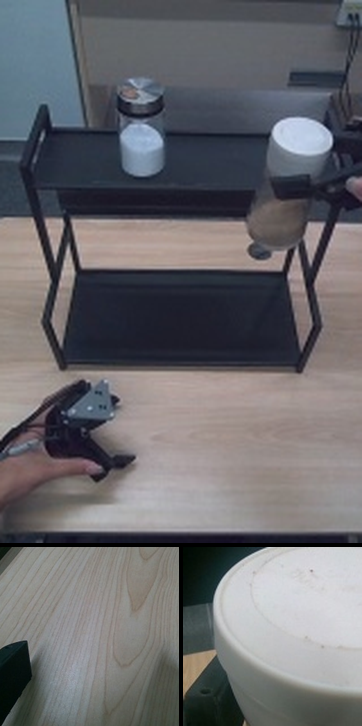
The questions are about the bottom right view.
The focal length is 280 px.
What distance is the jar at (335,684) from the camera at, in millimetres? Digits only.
45
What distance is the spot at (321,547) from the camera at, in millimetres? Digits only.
76
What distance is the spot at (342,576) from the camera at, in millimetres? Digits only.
66
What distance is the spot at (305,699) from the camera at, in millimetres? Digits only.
47
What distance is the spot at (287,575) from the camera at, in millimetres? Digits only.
67
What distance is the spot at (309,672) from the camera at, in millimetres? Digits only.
47
